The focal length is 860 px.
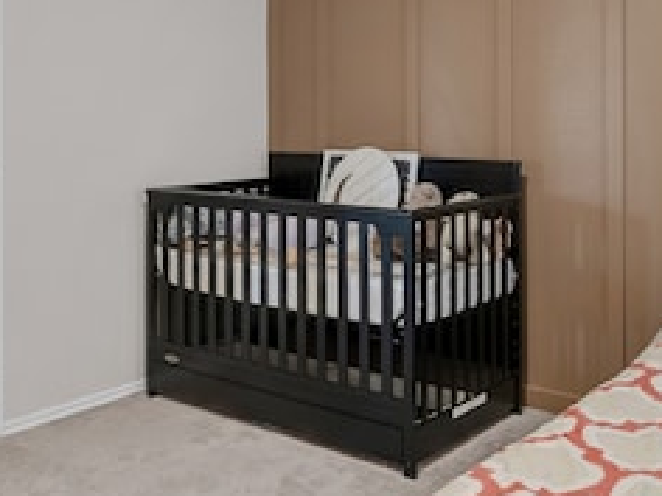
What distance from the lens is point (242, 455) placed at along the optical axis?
308 cm

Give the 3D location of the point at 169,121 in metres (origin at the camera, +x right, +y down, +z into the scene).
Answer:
(-0.69, -0.56, 3.71)

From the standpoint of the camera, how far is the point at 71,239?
344 cm

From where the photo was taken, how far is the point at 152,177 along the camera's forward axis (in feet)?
12.1

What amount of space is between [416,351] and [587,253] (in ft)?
2.67

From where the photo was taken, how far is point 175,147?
3755 mm

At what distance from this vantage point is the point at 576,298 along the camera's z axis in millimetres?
3256

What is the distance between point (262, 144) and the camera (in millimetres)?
4168

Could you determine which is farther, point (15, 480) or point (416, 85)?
point (416, 85)

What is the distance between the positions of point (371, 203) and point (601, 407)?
1.62m

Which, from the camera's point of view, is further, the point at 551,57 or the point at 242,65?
the point at 242,65

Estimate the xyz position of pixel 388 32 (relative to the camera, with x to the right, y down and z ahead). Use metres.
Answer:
(0.26, -0.95, 3.65)

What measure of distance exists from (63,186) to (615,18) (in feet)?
7.16

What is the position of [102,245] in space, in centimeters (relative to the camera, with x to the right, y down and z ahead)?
(-91, -3, 355)

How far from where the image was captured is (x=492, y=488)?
5.18 ft

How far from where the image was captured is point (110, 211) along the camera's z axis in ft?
11.7

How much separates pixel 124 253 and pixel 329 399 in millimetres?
1119

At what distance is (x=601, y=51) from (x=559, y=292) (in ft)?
3.06

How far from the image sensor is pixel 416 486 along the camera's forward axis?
282 cm

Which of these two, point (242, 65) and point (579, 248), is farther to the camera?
point (242, 65)

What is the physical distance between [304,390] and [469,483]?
1596 millimetres
